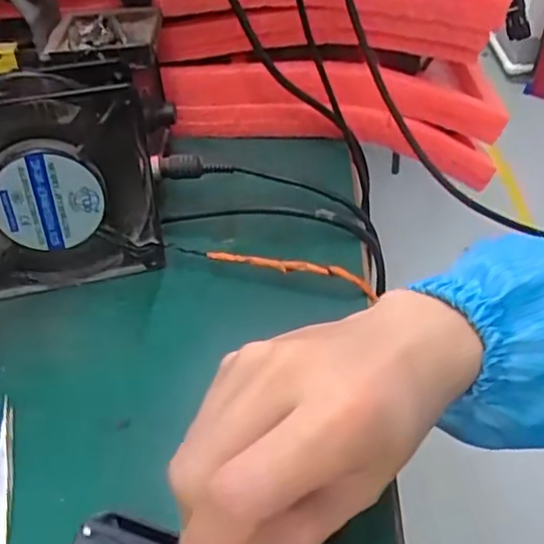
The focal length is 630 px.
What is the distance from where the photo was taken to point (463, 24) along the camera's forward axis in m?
0.496

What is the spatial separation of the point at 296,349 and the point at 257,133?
1.136 feet

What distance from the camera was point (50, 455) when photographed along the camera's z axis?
0.955 ft

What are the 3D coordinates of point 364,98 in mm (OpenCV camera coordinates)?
(74, -137, 522)

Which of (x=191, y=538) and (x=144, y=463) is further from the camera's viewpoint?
(x=144, y=463)

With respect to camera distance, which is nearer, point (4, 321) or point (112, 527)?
point (112, 527)

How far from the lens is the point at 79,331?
1.173 ft

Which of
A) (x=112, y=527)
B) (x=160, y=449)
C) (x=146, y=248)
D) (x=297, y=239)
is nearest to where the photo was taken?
(x=112, y=527)

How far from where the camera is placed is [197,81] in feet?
1.704

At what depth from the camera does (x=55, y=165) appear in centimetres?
33.7

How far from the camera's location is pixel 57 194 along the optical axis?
1.143 ft

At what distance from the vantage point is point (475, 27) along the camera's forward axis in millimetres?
499

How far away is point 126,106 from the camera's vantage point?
1.097 feet

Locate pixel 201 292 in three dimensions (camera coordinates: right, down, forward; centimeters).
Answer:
(-4.4, 1.3, 38.5)

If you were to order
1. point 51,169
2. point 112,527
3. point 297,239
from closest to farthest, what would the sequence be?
point 112,527, point 51,169, point 297,239

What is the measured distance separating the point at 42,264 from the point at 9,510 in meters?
0.171

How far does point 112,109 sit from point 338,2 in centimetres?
23.4

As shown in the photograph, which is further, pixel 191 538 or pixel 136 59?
pixel 136 59

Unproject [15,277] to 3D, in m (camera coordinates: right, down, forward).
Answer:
(-0.157, 0.004, 0.381)

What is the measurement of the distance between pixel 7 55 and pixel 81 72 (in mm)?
75

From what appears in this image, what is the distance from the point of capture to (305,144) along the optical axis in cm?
52.8

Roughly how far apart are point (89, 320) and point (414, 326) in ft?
0.642
